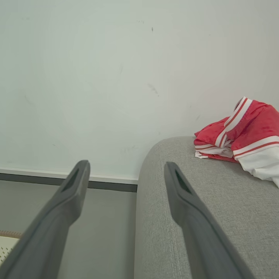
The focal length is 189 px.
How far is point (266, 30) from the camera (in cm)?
50.1
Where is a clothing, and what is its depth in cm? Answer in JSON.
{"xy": [253, 135], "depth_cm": 31.9}
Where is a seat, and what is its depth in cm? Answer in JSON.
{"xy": [230, 217], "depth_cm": 26.6}
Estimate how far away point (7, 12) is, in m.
0.532
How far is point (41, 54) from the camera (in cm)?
58.3
